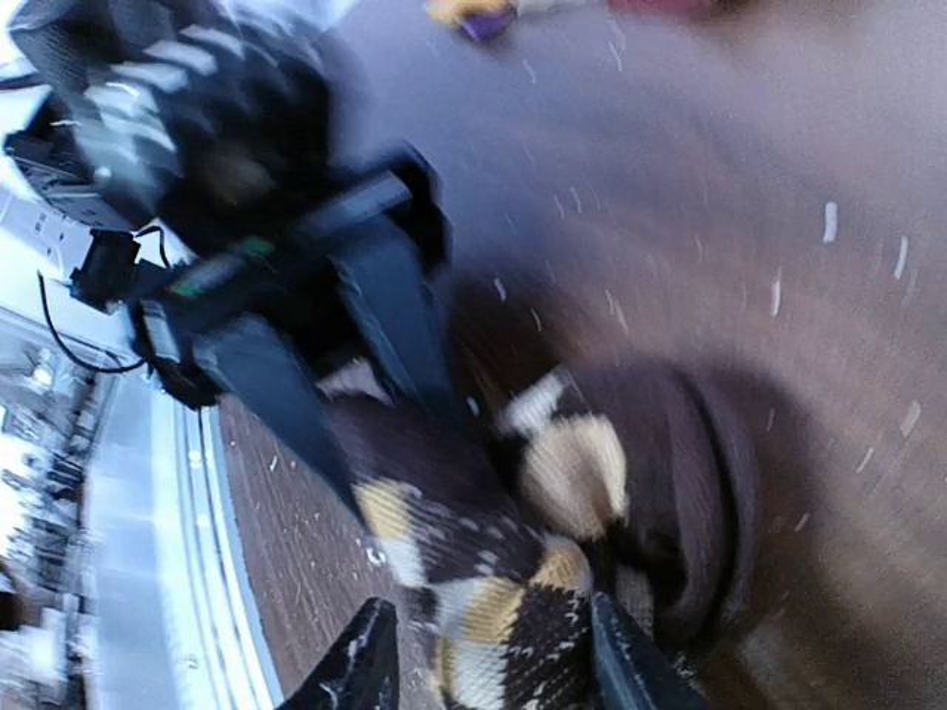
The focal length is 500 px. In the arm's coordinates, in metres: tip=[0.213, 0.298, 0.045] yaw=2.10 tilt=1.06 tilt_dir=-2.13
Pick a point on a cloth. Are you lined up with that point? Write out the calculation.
Cloth: at (619, 484)
Going straight down, the gripper lands at: (488, 621)
Gap right in the image ≈ 0.019 m
Gap up in the image ≈ 0.029 m
Image right, in the arm's axes = (cos(yaw), sin(yaw)) = (cos(2.10), sin(2.10)) = (-0.505, 0.863)
Image up, in the arm's axes = (-sin(yaw), cos(yaw)) = (-0.863, -0.505)
Move = gap right * image right + gap up * image up = 0.019 * (-0.505, 0.863) + 0.029 * (-0.863, -0.505) = (-0.035, 0.002) m
Goal = tip + move = (0.213, 0.298) + (-0.035, 0.002) = (0.178, 0.300) m
Distance to move = sqrt((-0.035)^2 + 0.002^2) = 0.035 m
Lined up (within 0.02 m)? 0.035 >= 0.02, so no
